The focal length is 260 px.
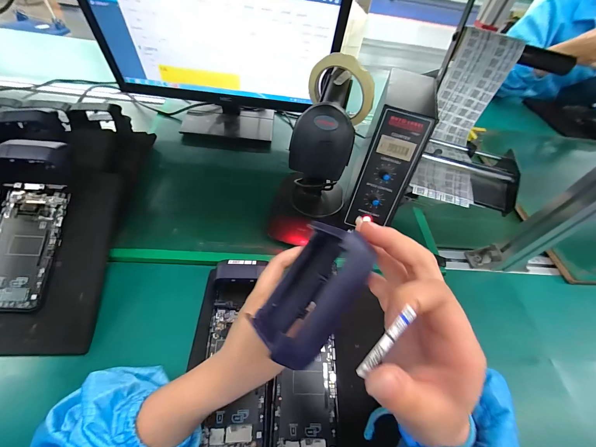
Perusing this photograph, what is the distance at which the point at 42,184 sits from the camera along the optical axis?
0.36 meters

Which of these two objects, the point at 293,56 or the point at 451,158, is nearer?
the point at 451,158

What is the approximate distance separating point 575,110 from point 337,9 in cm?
105.8

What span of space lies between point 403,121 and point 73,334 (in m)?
0.51

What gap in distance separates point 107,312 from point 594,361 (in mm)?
1032

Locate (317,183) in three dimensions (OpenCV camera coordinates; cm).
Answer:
(3.4, -7.0, 46.3)

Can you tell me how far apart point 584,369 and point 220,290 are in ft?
2.97

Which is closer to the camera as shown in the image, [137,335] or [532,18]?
[137,335]

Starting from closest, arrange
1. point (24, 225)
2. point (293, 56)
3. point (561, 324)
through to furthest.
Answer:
point (24, 225) → point (293, 56) → point (561, 324)

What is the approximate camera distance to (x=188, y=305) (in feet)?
1.37

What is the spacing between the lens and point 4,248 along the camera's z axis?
0.35 m

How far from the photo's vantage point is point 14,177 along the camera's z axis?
35.1 centimetres

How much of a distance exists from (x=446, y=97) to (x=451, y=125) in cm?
4.5

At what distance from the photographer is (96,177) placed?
0.40 meters

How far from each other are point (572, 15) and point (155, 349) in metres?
1.47

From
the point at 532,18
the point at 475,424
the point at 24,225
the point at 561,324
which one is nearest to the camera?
the point at 475,424

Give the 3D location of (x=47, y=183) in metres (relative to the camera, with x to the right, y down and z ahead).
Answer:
(-0.345, -0.055, 0.362)

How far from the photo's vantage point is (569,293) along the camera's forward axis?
697 millimetres

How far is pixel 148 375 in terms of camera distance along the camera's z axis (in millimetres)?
295

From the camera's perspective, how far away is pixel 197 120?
24.58 inches

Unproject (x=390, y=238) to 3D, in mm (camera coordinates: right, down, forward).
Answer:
(53, 8, 150)

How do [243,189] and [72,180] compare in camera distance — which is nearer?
[72,180]

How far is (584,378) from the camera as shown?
0.66 m
